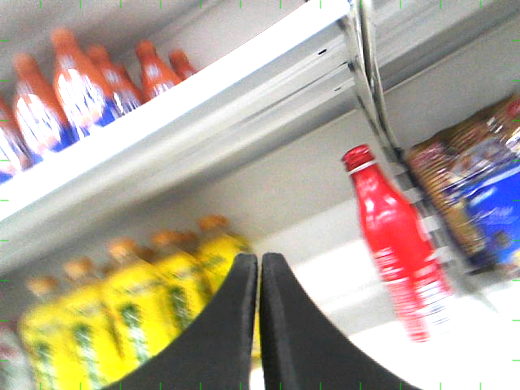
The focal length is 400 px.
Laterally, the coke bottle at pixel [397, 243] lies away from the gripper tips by 13 centimeters right.
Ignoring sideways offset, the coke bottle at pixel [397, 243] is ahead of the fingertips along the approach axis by 21 centimeters.
